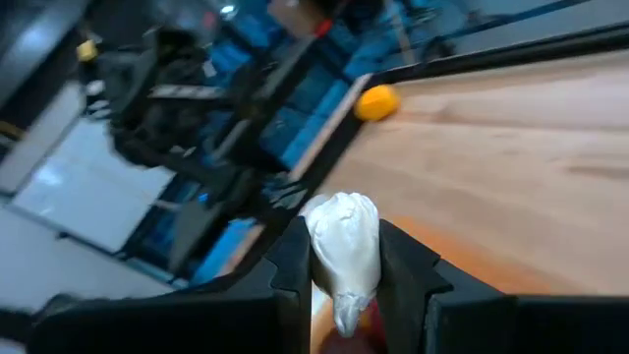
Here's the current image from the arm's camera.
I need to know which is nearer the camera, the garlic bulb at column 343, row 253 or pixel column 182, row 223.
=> It's the garlic bulb at column 343, row 253.
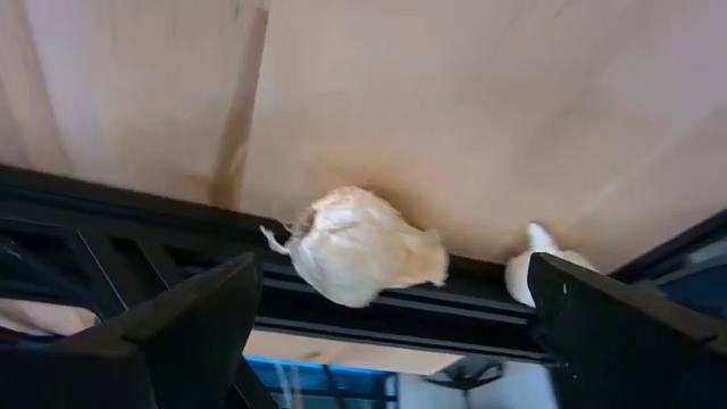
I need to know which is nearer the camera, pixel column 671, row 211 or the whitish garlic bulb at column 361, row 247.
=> It's the whitish garlic bulb at column 361, row 247.
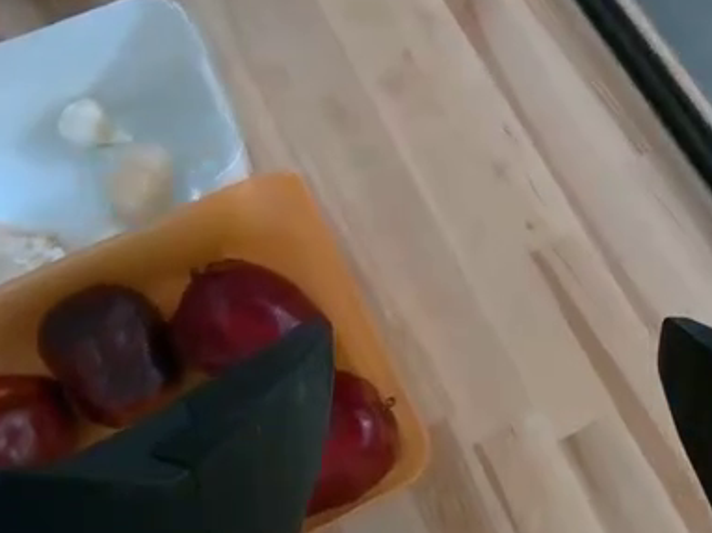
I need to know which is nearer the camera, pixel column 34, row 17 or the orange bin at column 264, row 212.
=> It's the orange bin at column 264, row 212.
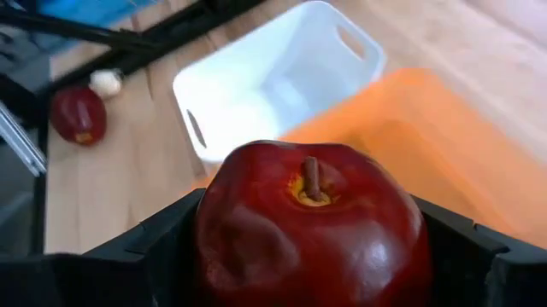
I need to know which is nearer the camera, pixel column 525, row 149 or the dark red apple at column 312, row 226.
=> It's the dark red apple at column 312, row 226.
